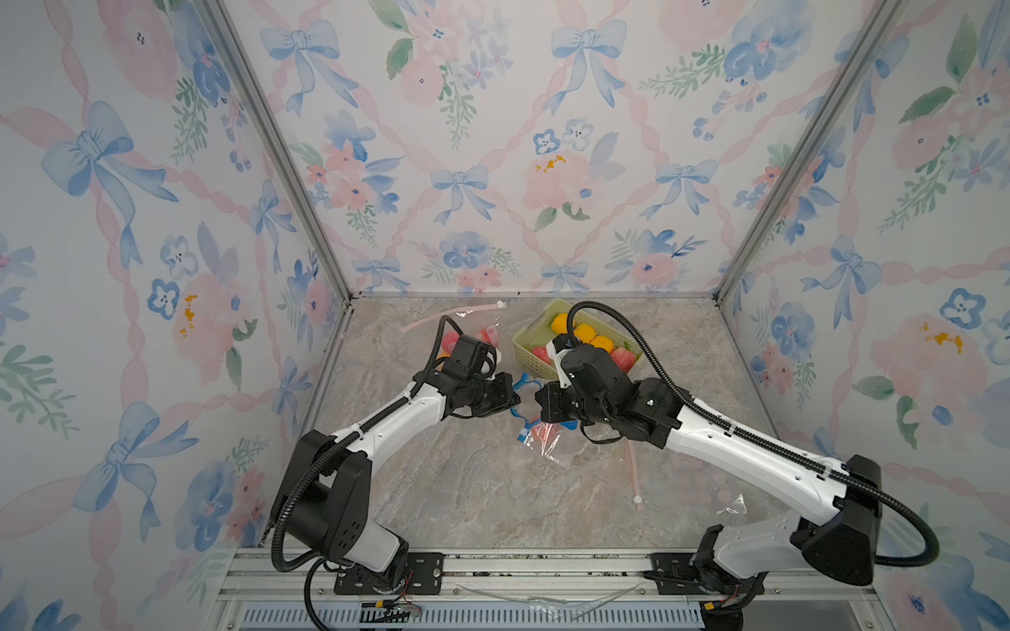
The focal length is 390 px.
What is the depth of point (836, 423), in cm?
82.1
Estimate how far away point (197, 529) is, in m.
0.680
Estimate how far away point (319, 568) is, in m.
0.684
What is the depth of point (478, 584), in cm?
74.8
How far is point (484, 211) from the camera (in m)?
1.041
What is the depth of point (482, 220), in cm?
105.9
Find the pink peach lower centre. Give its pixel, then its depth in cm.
(451, 338), 97.0 cm
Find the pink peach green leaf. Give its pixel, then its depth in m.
(546, 431), 0.756 m
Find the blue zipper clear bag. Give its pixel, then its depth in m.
(548, 439), 0.760 m
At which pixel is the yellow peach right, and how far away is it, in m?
(602, 342), 1.041 m
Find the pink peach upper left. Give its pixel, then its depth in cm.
(539, 353), 100.7 cm
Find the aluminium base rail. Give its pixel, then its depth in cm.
(475, 591), 74.0 cm
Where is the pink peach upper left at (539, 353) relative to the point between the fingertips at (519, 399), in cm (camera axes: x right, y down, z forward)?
5.4, -9.5, 14.7
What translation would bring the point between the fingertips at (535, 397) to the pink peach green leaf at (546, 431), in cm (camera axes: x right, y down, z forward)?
2.2, 6.8, 0.8
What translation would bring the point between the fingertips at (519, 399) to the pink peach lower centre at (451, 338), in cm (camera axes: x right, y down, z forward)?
-16.5, -13.3, 11.0
